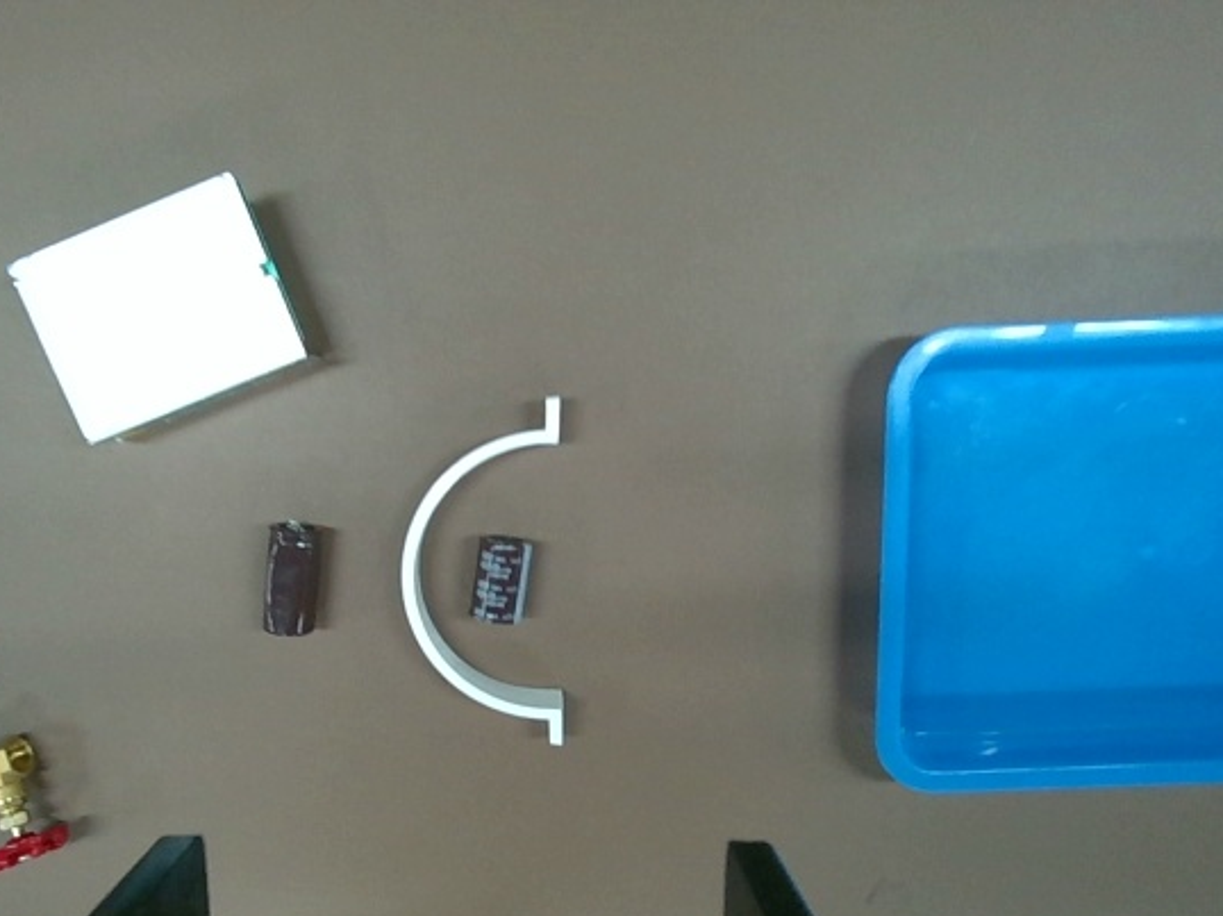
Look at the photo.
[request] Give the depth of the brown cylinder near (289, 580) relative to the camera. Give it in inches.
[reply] It's 19.6in away.
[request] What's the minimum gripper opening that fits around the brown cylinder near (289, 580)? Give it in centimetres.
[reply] It's about 3.0cm across.
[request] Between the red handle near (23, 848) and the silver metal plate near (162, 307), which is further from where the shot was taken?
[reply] The more distant is the red handle.
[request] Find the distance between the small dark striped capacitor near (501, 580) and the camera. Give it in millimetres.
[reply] Roughly 492mm from the viewpoint.
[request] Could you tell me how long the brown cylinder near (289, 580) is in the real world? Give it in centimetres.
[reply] around 6.4cm
